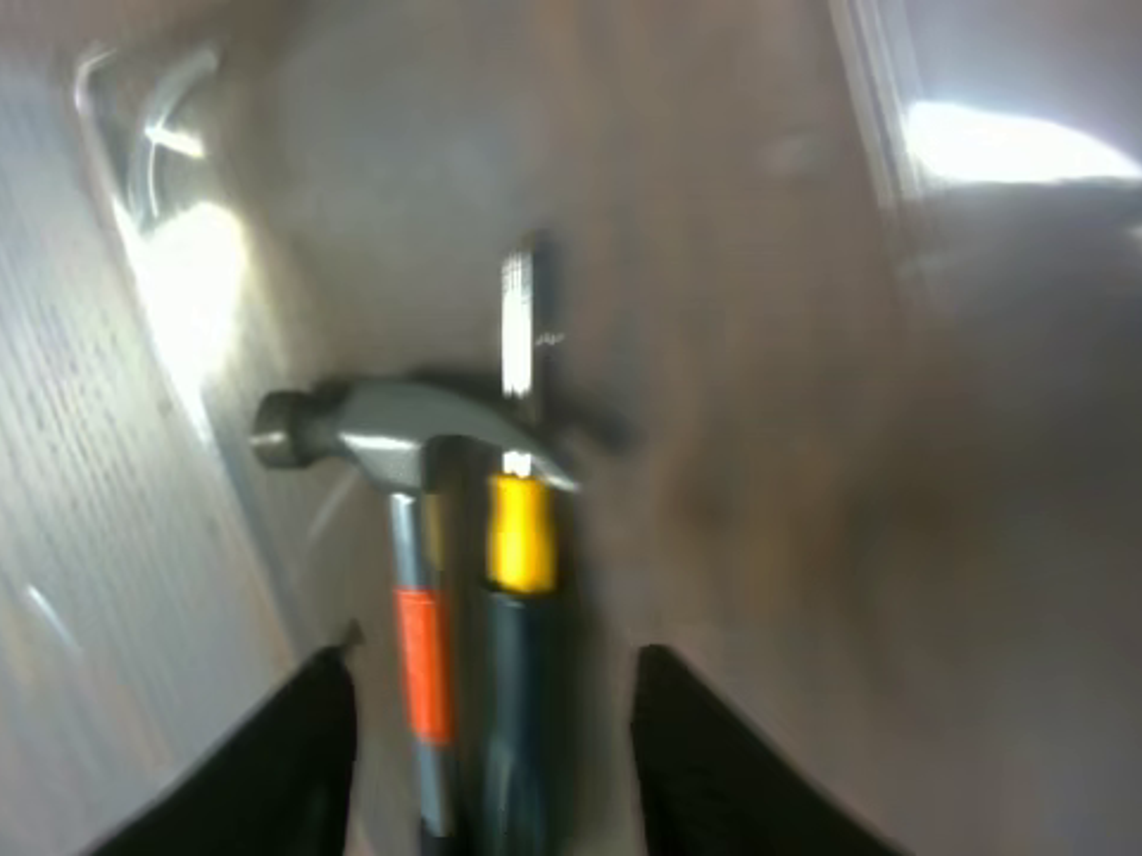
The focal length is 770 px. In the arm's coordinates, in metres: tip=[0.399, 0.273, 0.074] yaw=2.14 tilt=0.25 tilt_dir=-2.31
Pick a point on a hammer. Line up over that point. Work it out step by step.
Hammer: at (372, 424)
Spot straight below the gripper: (514, 528)
Error right in the picture ≈ -0.031 m
Error up in the picture ≈ 0.021 m
Picture right, in the arm's axes = (cos(yaw), sin(yaw)) = (cos(2.14), sin(2.14)) = (-0.539, 0.842)
Picture up, in the arm's axes = (-sin(yaw), cos(yaw)) = (-0.842, -0.539)
Move = error right * picture right + error up * picture up = -0.031 * (-0.539, 0.842) + 0.021 * (-0.842, -0.539) = (-0.001, -0.037) m
Goal = tip + move = (0.399, 0.273) + (-0.001, -0.037) = (0.398, 0.236) m
Length of the move = sqrt((-0.001)^2 + (-0.037)^2) = 0.037 m
Already lined up (within 0.02 m)? 0.037 >= 0.02, so no
